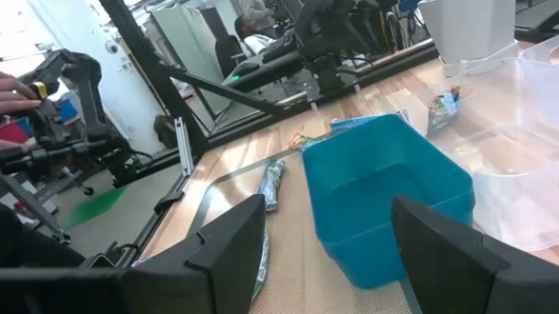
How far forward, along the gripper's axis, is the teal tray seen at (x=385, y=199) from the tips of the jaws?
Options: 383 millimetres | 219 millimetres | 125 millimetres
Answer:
219 millimetres
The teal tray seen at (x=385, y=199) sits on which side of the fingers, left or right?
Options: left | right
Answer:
right
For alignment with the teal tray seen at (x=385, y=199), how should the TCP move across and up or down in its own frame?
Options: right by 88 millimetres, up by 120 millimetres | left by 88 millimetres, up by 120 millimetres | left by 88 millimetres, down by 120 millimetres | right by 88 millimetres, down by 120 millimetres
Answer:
right by 88 millimetres, down by 120 millimetres
